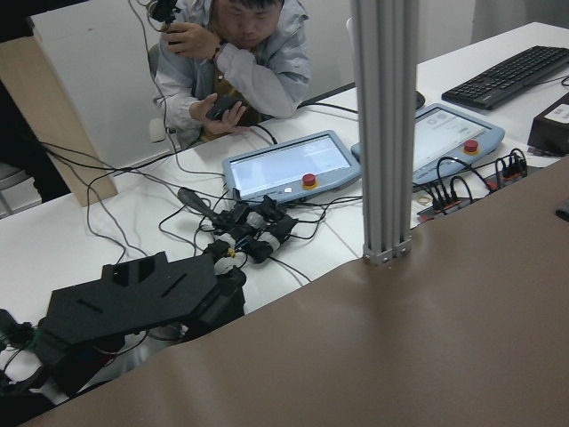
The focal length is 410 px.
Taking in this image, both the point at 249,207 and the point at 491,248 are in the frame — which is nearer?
the point at 491,248

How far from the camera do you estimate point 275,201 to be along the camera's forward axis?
837 mm

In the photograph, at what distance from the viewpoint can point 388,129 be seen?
0.500 meters

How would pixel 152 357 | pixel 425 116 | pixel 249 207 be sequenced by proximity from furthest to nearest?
pixel 425 116, pixel 249 207, pixel 152 357

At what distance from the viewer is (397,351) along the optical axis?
1.653 feet

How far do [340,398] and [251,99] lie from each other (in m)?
0.818

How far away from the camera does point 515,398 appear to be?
0.445 metres

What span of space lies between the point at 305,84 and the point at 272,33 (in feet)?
0.518

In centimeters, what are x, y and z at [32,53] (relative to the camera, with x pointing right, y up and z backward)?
(-49.3, 31.6, -80.3)

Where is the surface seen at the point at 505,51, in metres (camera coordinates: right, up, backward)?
(0.684, 0.512, -1.280)

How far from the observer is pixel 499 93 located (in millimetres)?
1048

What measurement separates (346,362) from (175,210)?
22.63 inches

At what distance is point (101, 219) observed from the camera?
95.5 centimetres

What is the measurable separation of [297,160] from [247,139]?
210 millimetres

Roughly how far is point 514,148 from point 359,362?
0.644 meters

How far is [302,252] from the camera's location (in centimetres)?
77.3

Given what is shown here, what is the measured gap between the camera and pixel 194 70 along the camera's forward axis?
44.93 inches

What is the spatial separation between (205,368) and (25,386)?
230 mm

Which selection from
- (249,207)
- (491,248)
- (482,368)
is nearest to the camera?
(482,368)

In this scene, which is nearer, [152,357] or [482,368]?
[482,368]

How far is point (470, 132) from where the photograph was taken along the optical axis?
0.943m

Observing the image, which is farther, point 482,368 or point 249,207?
point 249,207

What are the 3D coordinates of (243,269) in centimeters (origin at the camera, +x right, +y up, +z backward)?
(-7.8, -9.8, -76.6)
